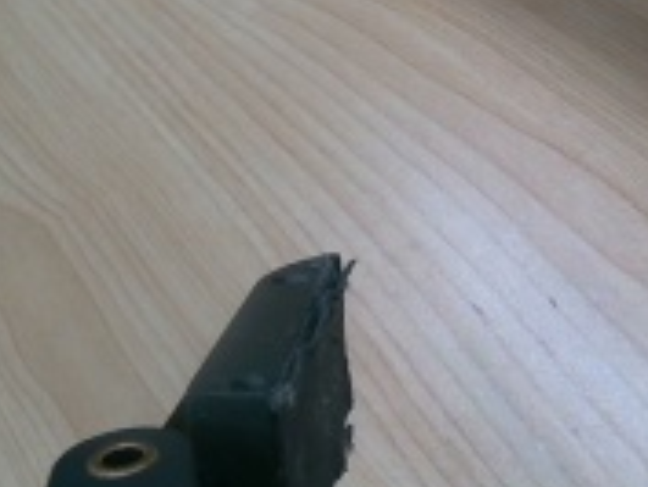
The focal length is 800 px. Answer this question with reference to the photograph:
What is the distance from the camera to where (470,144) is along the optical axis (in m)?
0.21

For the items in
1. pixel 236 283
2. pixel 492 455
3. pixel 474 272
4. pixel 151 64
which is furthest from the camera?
pixel 151 64

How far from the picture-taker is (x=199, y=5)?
0.27 m

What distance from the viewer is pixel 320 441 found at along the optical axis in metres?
0.09

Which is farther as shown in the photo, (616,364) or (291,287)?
(616,364)

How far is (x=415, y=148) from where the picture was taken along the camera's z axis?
8.42 inches

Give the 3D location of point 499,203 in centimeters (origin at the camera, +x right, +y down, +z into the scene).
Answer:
(4.5, -1.0, 19.7)

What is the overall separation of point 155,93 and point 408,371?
0.13 m

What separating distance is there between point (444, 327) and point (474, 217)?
3.1cm

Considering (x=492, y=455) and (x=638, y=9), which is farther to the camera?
(x=638, y=9)

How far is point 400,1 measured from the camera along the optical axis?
246 millimetres

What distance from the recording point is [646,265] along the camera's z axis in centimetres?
17.4

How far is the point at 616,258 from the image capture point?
17.8cm

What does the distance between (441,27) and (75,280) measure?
4.92 inches

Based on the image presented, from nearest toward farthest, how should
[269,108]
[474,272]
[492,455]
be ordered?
[492,455] < [474,272] < [269,108]

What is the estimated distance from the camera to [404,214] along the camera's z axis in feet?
0.67

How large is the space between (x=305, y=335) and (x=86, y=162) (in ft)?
0.59

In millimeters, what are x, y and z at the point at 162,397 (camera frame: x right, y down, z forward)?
(-37, 37, 197)

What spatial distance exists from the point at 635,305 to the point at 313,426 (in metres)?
0.11

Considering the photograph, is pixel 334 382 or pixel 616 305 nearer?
pixel 334 382

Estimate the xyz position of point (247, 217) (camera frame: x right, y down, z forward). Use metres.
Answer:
(-0.019, -0.007, 0.219)

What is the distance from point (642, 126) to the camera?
7.67 inches

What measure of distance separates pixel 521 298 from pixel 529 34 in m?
0.09
